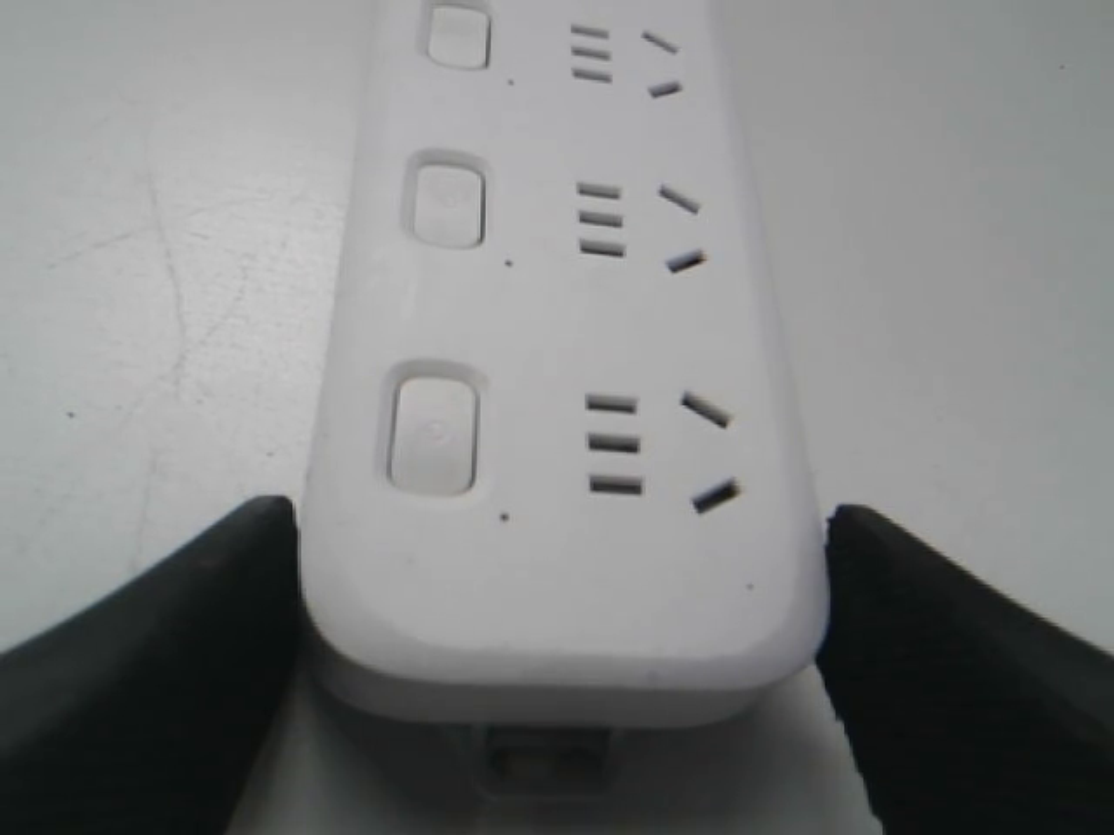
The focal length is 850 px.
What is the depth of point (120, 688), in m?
0.076
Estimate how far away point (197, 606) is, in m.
0.089
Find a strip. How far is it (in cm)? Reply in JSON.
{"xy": [557, 592], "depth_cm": 9.1}
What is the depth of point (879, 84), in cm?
21.3
